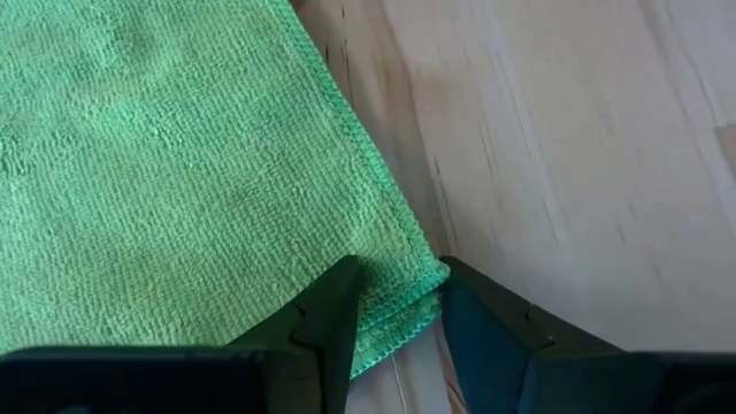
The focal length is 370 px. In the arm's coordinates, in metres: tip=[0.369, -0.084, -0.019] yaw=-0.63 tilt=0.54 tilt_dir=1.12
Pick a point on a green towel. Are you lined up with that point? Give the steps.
Green towel: pixel (198, 184)
Going straight down, the gripper lands at: (405, 275)
Gap right in the image ≈ -0.062 m
Gap up in the image ≈ 0.028 m
Image right, in the arm's axes = (cos(yaw), sin(yaw)) = (cos(-0.63), sin(-0.63)) = (0.808, -0.589)
Image up, in the arm's axes = (-sin(yaw), cos(yaw)) = (0.589, 0.808)
Move = gap right × image right + gap up × image up = -0.062 × (0.808, -0.589) + 0.028 × (0.589, 0.808) = (-0.034, 0.059) m
New position = tip + move = (0.369, -0.084) + (-0.034, 0.059) = (0.335, -0.025) m
Length of the move = √((-0.034)² + 0.059²) = 0.068 m
Lined up (within 0.02 m)? 0.068 ≥ 0.02, so no
